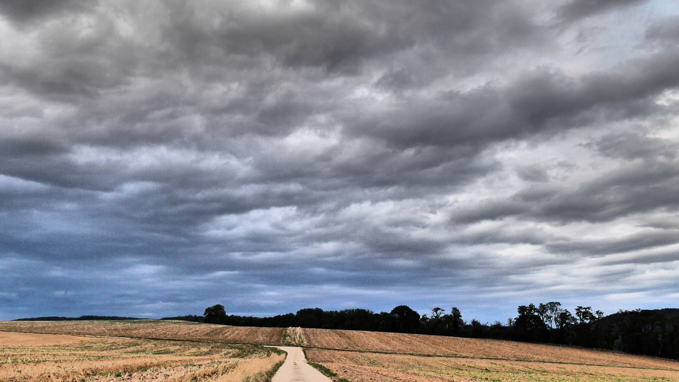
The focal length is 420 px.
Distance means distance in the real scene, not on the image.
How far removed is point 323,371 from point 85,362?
19.9m

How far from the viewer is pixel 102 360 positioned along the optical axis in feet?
117

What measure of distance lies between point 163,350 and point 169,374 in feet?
116

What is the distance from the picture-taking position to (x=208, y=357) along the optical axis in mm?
48622

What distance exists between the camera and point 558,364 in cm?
6946

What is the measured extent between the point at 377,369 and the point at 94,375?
2557 cm

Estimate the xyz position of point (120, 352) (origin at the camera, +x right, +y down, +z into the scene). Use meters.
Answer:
(-27.28, 20.29, 50.26)

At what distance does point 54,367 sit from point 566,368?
6154 cm

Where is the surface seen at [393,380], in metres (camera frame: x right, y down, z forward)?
(3.75, 13.57, 29.48)

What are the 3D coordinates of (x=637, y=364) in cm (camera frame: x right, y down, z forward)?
(5524, 3260, 7927)

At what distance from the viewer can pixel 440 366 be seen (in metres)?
51.7

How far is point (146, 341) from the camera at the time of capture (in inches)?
2902

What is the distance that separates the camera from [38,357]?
120ft

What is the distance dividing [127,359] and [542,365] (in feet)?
187

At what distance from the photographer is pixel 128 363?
109 feet

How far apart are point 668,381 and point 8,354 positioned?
229ft

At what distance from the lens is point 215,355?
53.9 m

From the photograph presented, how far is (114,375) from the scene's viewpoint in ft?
86.4
